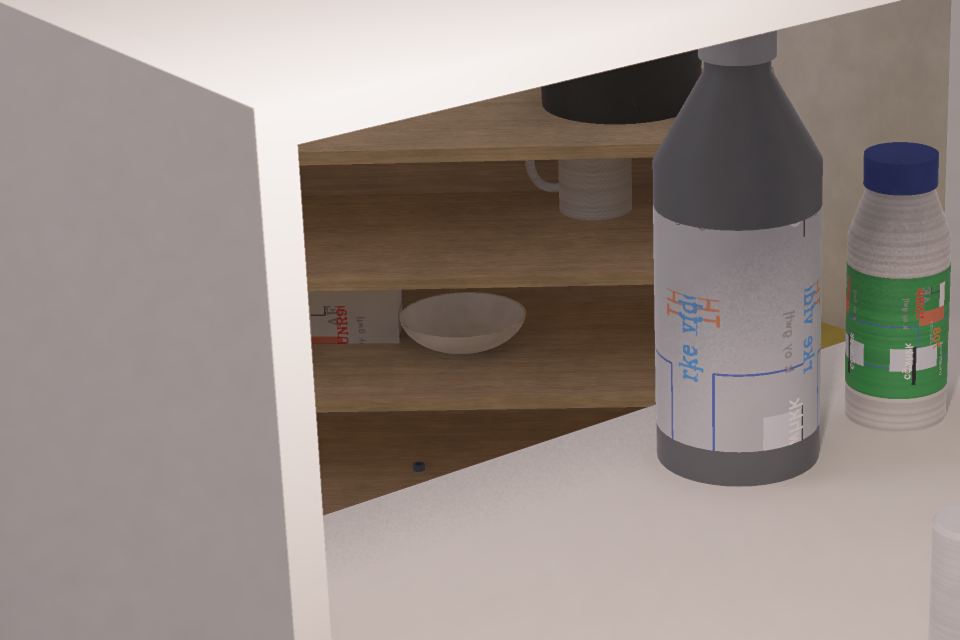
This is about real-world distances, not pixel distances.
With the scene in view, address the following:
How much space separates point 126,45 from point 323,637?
15.7 centimetres

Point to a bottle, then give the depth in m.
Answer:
(898, 293), 0.993 m

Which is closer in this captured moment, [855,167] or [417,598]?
[417,598]

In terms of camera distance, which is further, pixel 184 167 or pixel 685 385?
pixel 685 385

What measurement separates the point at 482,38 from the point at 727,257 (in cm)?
34.1

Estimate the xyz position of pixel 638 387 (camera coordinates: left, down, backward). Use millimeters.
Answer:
(-163, 69, -2531)

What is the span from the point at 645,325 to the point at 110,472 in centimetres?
202.7

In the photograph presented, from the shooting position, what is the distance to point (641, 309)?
107.68 inches

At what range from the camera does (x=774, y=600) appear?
2.901 feet

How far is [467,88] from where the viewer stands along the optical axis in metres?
0.597

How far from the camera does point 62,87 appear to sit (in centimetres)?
64.7

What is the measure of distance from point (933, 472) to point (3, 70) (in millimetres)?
452

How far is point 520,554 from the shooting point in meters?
0.926

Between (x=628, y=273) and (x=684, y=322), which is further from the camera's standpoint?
(x=628, y=273)

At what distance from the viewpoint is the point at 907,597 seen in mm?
882

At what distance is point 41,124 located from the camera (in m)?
0.664

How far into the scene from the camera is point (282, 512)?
0.601m

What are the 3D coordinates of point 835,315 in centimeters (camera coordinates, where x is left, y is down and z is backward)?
(-54.4, -0.7, -376.8)
